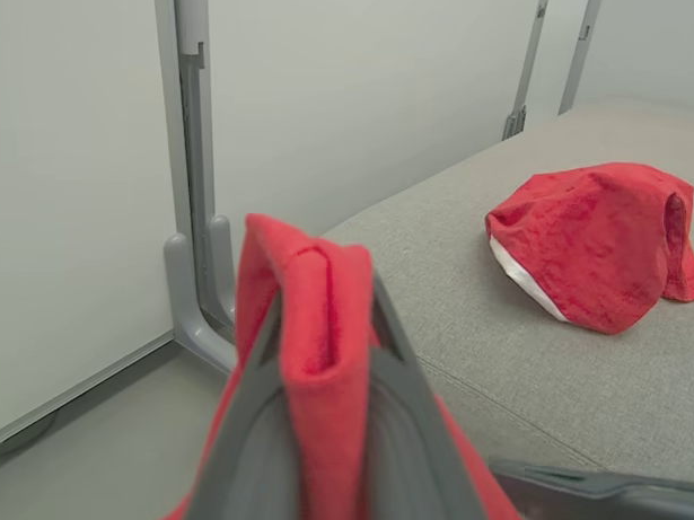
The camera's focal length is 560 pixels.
Is the spot at pixel [106, 423] further back in the scene than the fabric at [312, 382]?
=> yes
Is the spot at pixel [312, 187] further back in the scene than the spot at pixel [42, 442]?
=> yes
Is the spot at pixel [501, 11] further back in the scene than the spot at pixel [9, 503]?
=> yes
Is the spot at pixel [17, 221] further back in the scene than the spot at pixel [176, 149]?
=> no
What is the Euclidean distance between the spot at pixel [17, 221] and the fabric at [312, 382] in cm?
=> 64.7
